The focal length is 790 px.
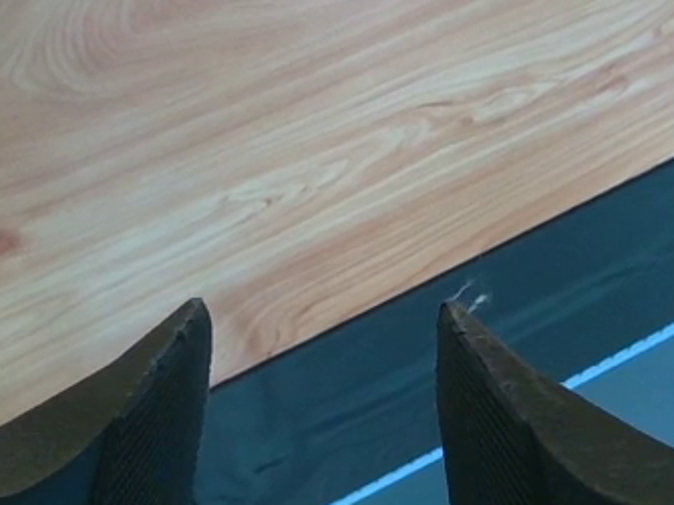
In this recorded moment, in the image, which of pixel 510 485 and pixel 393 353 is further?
pixel 393 353

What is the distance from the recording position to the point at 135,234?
0.971ft

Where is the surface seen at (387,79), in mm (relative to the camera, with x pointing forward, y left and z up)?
(295, -19, 66)

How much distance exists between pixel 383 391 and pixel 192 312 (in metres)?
0.270

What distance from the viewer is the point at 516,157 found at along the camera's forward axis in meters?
0.343

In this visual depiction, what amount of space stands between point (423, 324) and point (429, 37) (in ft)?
0.484

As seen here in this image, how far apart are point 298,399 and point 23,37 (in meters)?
0.212

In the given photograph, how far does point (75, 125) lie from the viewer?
262mm

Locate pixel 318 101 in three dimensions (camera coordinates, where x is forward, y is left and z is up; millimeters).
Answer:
(291, 7, 56)

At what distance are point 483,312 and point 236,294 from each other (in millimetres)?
130

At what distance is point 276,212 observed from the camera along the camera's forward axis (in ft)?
1.029

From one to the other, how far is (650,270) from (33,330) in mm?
310

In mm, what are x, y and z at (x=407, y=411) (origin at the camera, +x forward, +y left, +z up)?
(414, -37, -82)

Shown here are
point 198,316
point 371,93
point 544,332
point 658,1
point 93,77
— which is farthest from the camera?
point 544,332

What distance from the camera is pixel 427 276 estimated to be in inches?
14.46

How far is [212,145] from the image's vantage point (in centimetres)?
28.5

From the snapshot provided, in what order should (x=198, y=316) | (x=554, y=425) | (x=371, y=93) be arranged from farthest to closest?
(x=371, y=93)
(x=198, y=316)
(x=554, y=425)

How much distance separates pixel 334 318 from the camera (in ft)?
1.187

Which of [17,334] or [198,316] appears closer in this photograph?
[198,316]

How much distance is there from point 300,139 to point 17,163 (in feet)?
0.334

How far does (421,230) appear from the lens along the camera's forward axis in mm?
349

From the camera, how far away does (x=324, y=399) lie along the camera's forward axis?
1.268ft

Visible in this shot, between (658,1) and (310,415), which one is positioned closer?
(658,1)
